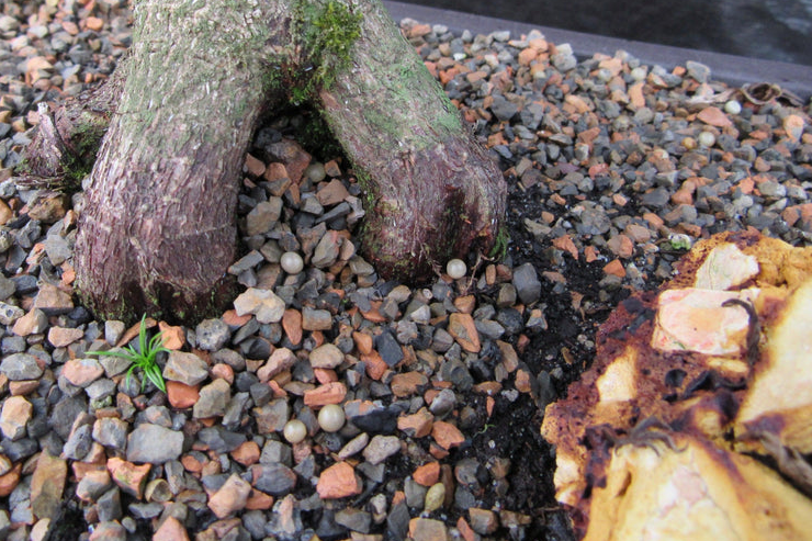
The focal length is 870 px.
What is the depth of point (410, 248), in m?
0.188
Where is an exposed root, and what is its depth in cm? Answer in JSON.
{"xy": [69, 137], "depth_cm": 20.8}
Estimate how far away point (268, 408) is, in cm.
17.1
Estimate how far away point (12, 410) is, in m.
0.168
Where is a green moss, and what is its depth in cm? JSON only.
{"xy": [322, 42], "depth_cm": 18.2}
